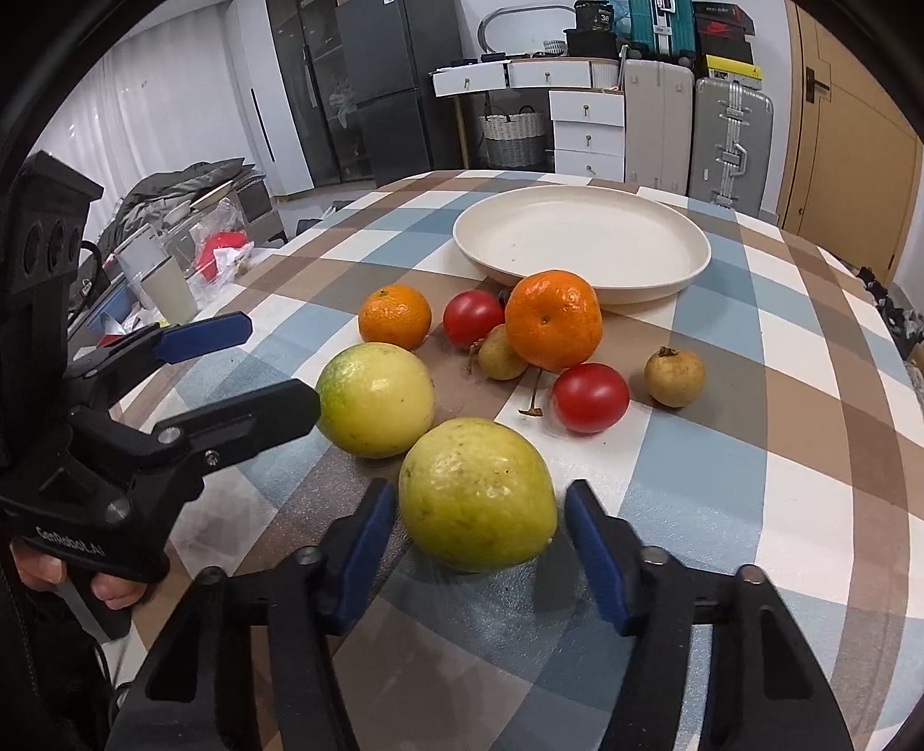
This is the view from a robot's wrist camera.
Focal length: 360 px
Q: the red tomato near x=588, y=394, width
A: Probably around 3.3 cm.
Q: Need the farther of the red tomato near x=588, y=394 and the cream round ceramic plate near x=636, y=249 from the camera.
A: That's the cream round ceramic plate.
